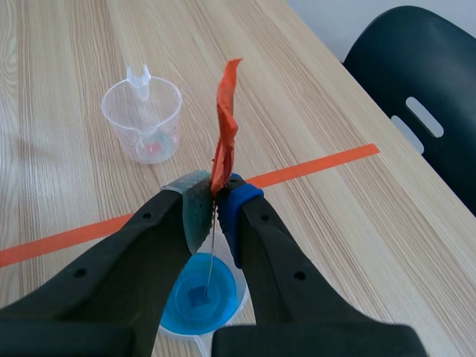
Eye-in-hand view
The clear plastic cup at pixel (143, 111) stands 4 in high.
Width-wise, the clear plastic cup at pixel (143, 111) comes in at 4 in.
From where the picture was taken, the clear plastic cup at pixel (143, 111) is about 16 in away.
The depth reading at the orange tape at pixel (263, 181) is 16 in.
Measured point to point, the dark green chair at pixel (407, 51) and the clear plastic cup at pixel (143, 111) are 21 in apart.
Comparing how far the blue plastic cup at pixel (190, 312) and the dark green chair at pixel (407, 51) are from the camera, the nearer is the blue plastic cup.
